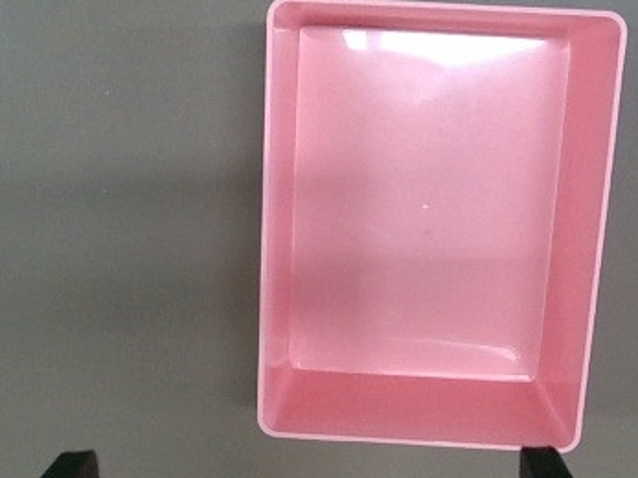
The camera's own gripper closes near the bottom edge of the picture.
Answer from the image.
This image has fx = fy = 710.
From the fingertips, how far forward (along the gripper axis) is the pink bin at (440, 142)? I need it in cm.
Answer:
43.3 centimetres
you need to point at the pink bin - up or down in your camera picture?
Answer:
up
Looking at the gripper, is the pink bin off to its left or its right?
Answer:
right
